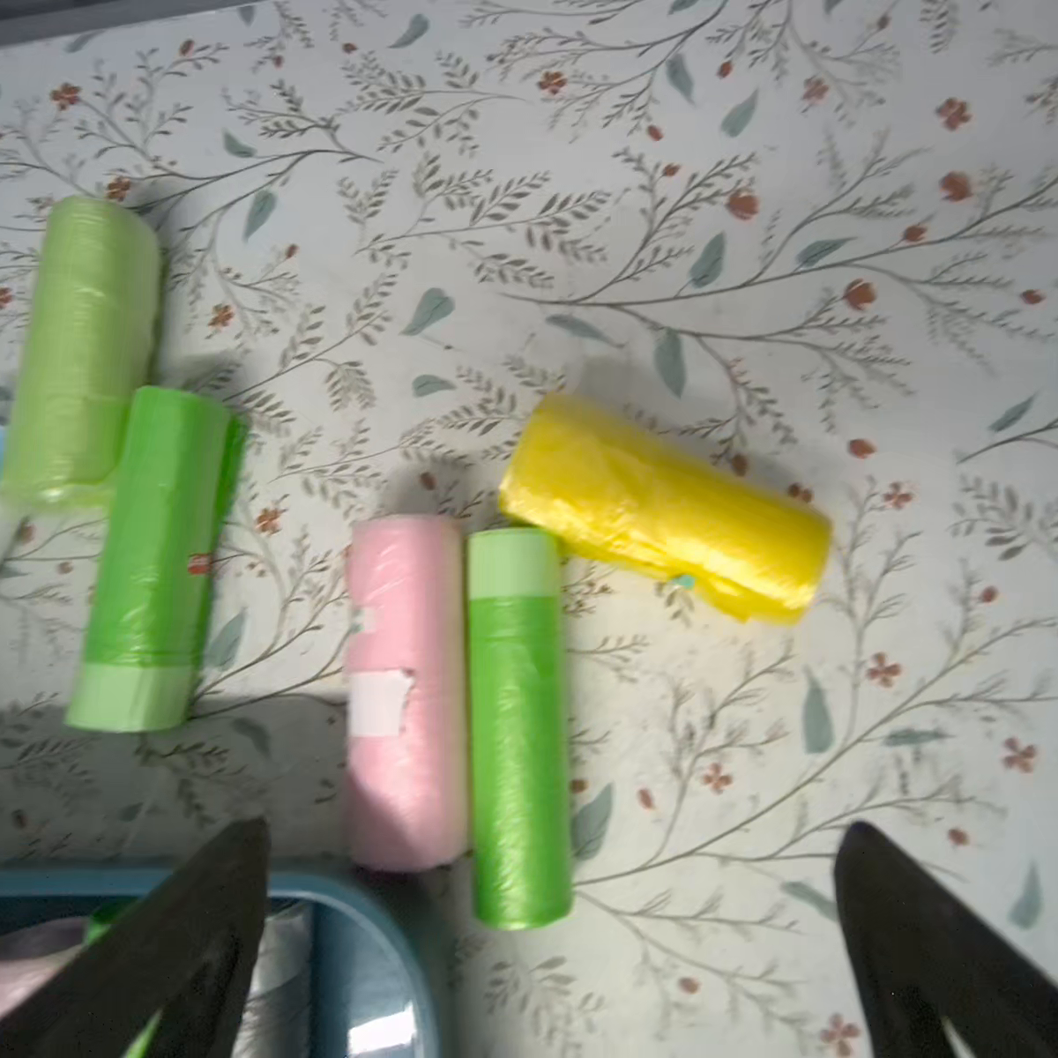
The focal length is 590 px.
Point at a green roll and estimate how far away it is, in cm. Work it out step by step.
Pixel: (520, 743)
Endpoints: (471, 730), (566, 727)
Apparent span = sqrt((566 - 471)^2 + (730 - 727)^2) = 95 px
Real span ≈ 3.9 cm
Depth = focal length * real span / apparent span = 590 * 3.9 / 95 = 24.2 cm
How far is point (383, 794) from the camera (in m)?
0.232
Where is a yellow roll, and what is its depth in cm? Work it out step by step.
Pixel: (644, 509)
Endpoints: (517, 447), (816, 588)
Apparent span = sqrt((816 - 517)^2 + (588 - 447)^2) = 331 px
Real span ≈ 13.2 cm
Depth = focal length * real span / apparent span = 590 * 13.2 / 331 = 23.5 cm
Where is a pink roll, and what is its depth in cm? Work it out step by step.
Pixel: (408, 795)
Endpoints: (349, 695), (465, 692)
Apparent span = sqrt((465 - 349)^2 + (695 - 692)^2) = 116 px
Real span ≈ 4.7 cm
Depth = focal length * real span / apparent span = 590 * 4.7 / 116 = 23.9 cm
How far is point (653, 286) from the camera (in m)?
0.308
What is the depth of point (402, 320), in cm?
31.7
